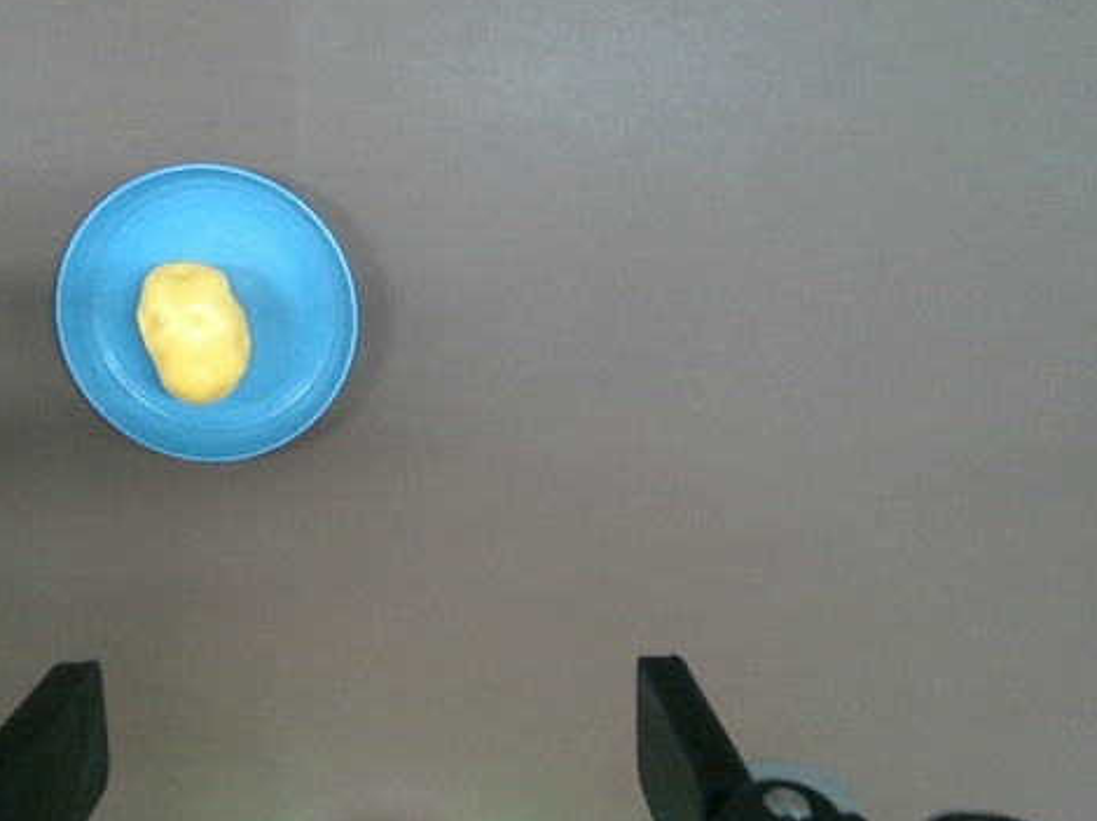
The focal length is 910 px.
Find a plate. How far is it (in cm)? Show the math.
Location: (230, 218)
Edges: (57, 312), (356, 312)
Size in pixels = 356 - 57 = 299 px
Real size ≈ 19.7 cm
Depth = focal length × real size / size in pixels = 910 × 19.7 / 299 = 60.0 cm
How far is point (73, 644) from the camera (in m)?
0.664
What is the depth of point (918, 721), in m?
0.682
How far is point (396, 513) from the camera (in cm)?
64.6
